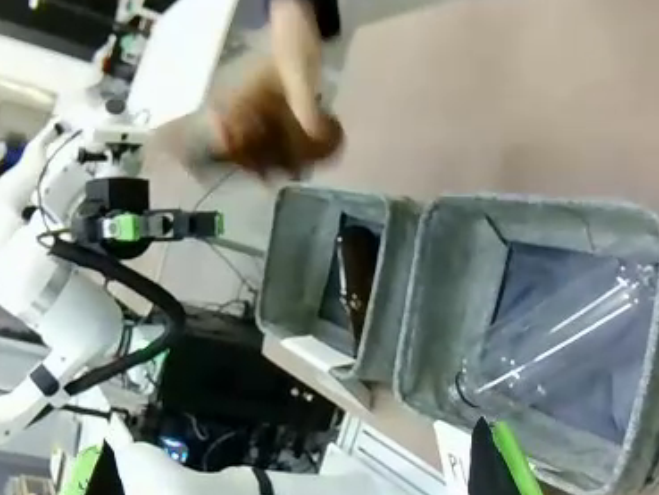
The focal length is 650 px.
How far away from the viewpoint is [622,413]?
51.8 centimetres

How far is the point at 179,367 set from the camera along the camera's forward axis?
6.225 feet

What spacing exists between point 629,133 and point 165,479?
0.699 m

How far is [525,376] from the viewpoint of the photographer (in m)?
0.624

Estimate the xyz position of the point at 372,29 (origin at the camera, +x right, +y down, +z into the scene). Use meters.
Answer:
(0.078, -0.375, 1.081)

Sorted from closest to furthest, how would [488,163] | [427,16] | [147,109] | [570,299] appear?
[570,299], [488,163], [427,16], [147,109]

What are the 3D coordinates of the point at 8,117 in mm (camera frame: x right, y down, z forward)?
(-2724, -1164, 5056)

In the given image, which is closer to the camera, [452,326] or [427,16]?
[452,326]

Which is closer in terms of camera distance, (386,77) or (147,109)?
(386,77)

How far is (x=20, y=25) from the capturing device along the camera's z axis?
5.076 meters

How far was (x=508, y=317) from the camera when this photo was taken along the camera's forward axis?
0.665 meters

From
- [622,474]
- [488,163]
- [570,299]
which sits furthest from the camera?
[488,163]

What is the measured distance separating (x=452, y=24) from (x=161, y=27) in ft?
6.722

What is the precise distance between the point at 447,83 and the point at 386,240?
27.6cm

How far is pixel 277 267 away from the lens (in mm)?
959

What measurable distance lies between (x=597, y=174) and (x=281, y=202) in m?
0.470

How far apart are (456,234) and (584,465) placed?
271 millimetres

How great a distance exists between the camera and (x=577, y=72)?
2.187 ft

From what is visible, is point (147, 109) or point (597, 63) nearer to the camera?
point (597, 63)

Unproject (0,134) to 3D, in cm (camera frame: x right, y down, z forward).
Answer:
(-277.8, -100.8, 503.6)

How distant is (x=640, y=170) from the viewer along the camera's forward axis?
1.883 feet

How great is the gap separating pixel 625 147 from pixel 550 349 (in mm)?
211

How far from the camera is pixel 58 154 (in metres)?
0.685
